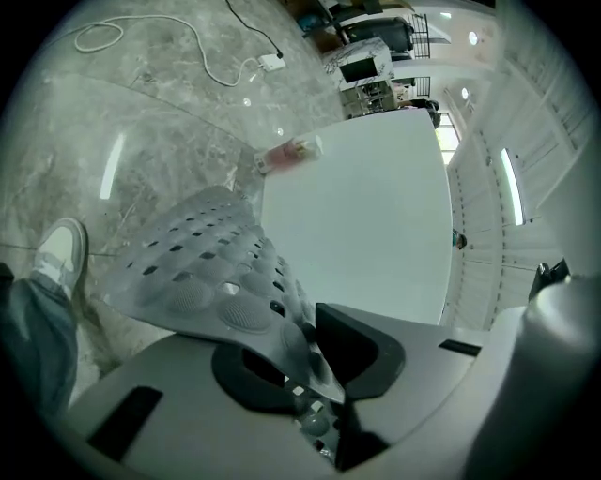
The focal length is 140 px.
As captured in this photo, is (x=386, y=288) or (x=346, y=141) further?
(x=346, y=141)

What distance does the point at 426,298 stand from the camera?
243 mm

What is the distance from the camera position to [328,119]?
1.077 metres

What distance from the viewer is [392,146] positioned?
0.944ft

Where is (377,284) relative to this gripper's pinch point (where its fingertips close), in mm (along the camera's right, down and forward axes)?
(173, 59, 196)

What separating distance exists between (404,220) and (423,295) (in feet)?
0.581

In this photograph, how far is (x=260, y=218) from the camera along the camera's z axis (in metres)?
0.520

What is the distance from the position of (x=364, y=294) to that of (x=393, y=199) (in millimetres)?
241

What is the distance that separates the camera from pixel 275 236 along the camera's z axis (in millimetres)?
477

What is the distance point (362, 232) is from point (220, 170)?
442 mm

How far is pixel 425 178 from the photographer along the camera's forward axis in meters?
0.249

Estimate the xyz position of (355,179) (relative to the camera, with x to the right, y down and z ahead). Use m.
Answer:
(0.139, -0.151, 0.342)

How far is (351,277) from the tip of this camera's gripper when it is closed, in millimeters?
264

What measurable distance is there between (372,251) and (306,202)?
0.231 meters

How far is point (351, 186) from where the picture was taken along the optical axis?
0.347 m

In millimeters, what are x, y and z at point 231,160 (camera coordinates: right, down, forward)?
(-226, -248, 400)

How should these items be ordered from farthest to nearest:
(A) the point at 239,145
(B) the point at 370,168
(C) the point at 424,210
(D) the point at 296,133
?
(D) the point at 296,133, (A) the point at 239,145, (B) the point at 370,168, (C) the point at 424,210

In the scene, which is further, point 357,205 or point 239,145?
point 239,145

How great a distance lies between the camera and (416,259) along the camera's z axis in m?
0.262

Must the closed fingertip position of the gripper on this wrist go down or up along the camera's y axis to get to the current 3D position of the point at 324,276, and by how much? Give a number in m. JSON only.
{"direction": "down", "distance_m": 0.053}

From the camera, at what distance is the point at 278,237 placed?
47.0cm

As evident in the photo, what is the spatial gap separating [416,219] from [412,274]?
4.79 inches

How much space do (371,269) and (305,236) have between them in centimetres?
20.0

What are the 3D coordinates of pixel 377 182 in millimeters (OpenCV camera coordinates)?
(184, -135, 313)

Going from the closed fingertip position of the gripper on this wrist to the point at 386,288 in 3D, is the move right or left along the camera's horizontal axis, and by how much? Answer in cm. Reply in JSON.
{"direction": "right", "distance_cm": 19.0}

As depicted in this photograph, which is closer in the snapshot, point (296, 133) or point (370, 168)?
point (370, 168)

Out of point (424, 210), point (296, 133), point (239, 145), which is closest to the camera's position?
point (424, 210)
